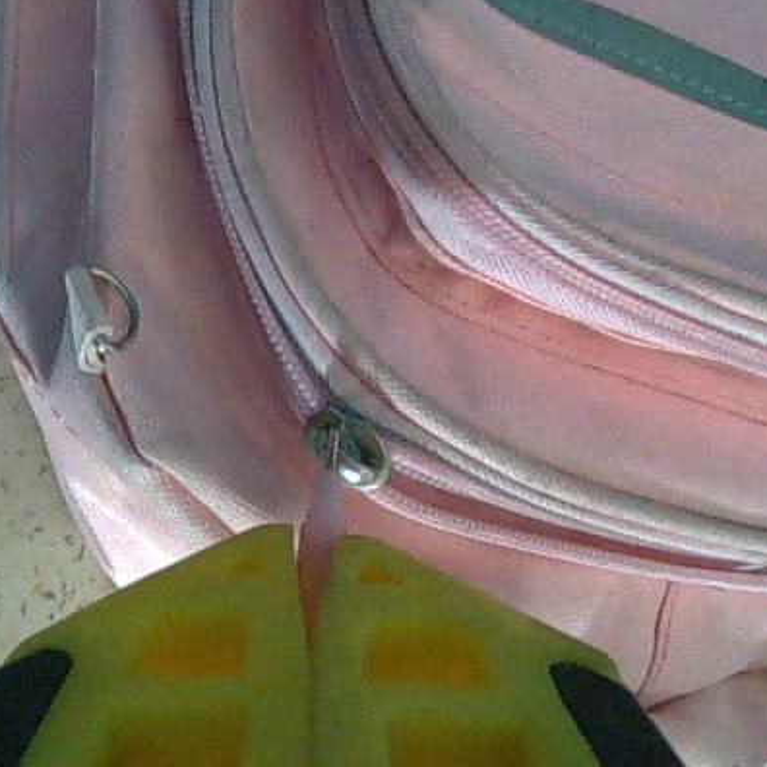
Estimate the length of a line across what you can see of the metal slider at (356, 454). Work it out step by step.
True size ≈ 1.5 cm
Opposite edges: (315, 413), (385, 482)
Size in pixels = √((385 - 315)² + (482 - 413)²) = 98 px
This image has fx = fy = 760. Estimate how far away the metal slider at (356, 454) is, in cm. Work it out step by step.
Depth = focal length · true size / size in pixels = 760 · 1.5 / 98 = 11.6 cm
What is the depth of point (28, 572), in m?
0.17
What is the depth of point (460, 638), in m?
0.07
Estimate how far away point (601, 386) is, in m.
0.14
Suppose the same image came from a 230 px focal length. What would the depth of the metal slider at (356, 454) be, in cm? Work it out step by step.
Depth = focal length · true size / size in pixels = 230 · 1.5 / 98 = 3.5 cm
